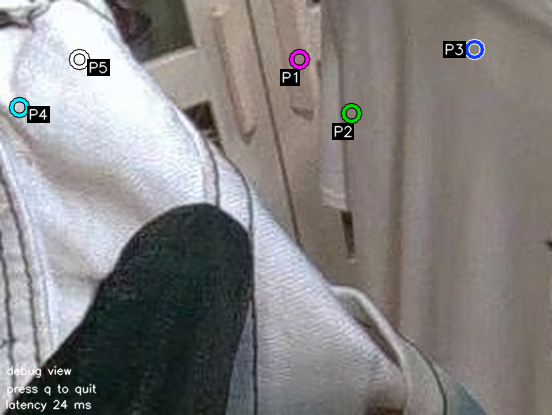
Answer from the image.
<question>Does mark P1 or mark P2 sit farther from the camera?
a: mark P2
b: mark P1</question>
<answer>b</answer>
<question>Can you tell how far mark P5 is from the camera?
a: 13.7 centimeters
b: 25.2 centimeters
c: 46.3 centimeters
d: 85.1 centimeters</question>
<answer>a</answer>
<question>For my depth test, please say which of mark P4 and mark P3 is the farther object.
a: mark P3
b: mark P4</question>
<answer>a</answer>
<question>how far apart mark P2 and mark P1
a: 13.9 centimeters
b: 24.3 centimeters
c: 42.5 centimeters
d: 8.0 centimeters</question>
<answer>c</answer>
